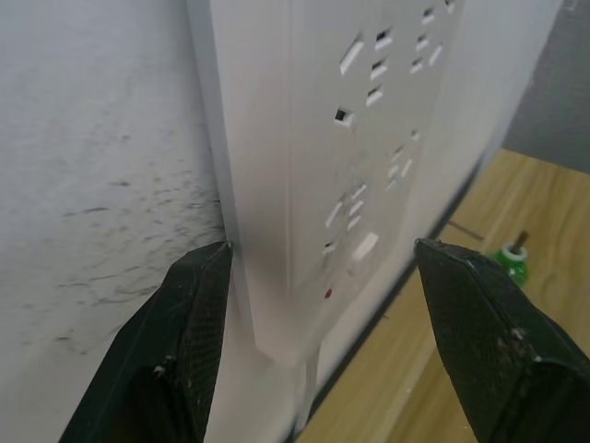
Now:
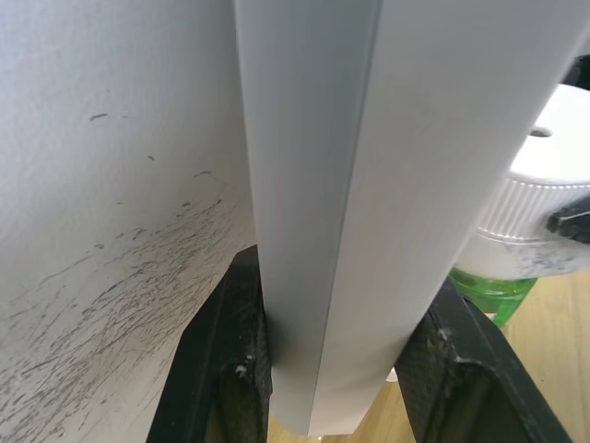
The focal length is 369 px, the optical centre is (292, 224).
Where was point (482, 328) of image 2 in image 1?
on the gripper
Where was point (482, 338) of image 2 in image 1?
on the gripper
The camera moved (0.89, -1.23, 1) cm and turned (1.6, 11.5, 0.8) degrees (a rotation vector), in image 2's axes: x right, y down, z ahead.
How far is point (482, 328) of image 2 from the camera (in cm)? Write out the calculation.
Match in image 1: it moves with the camera, so can't triangulate
Estimated depth ≈ 6.2 cm
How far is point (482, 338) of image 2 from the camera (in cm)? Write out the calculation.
Match in image 1: it moves with the camera, so can't triangulate
Estimated depth ≈ 6.1 cm
